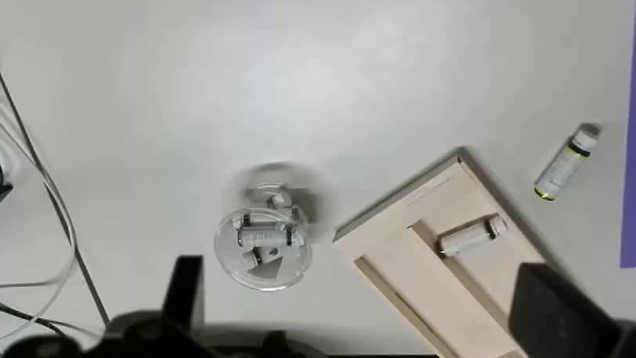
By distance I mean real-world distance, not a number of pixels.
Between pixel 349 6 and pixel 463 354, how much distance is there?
0.484 m

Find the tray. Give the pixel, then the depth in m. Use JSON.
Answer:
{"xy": [396, 211], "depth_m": 0.682}

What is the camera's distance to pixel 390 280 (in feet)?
2.472

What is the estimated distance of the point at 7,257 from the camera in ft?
2.731

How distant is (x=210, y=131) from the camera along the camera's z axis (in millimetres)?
692

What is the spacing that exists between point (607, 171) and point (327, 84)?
12.28 inches

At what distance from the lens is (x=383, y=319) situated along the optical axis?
2.600 feet

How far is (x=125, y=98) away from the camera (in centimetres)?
68.5

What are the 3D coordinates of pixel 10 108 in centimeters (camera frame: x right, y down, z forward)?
(-39.4, -9.2, 70.9)

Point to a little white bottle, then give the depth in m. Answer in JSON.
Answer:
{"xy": [567, 162], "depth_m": 0.637}

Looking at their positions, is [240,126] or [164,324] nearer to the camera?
[164,324]

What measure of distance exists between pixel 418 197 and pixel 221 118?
24.5 centimetres

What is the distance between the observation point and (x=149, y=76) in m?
0.668

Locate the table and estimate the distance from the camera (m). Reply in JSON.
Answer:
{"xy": [171, 103], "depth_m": 0.680}

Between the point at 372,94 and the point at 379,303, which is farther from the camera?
the point at 379,303

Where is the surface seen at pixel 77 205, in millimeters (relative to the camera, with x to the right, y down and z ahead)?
(-333, 36, 768)

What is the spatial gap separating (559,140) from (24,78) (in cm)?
62.3

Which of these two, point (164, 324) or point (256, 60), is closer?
point (164, 324)

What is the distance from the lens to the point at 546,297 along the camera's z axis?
148mm

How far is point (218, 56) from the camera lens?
0.646 metres
